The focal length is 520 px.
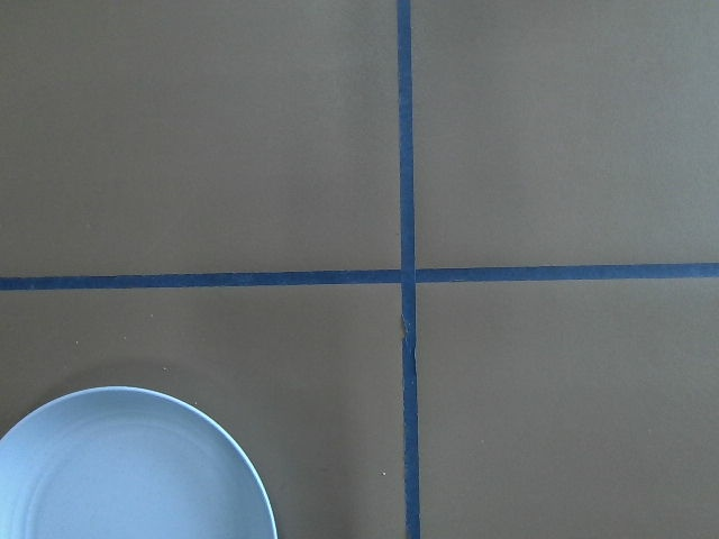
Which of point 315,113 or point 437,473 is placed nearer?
point 437,473

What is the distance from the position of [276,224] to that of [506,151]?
7.06 inches

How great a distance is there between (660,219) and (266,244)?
0.29 m

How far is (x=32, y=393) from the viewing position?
39.7cm

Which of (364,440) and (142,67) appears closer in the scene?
(364,440)

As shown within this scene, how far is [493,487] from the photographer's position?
0.37 m

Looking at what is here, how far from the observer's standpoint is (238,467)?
14.36 inches

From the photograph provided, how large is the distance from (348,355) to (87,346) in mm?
201

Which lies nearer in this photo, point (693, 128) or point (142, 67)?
point (693, 128)

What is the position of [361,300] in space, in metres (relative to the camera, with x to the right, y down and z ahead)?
(0.000, 0.024, 0.385)

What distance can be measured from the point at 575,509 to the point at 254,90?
15.24 inches

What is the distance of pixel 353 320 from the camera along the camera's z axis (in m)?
0.38

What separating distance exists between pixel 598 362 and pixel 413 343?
131mm

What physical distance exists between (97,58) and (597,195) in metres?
0.40

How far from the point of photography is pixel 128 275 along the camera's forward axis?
0.40m

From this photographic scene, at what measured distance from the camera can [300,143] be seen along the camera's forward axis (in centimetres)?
39.6

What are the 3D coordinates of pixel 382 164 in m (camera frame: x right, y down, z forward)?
(0.016, -0.078, 0.390)

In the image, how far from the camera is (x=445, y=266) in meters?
0.38

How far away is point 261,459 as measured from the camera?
38.2 centimetres

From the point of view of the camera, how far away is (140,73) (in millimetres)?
408

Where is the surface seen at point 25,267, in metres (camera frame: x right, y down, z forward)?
(-0.261, 0.000, 0.404)
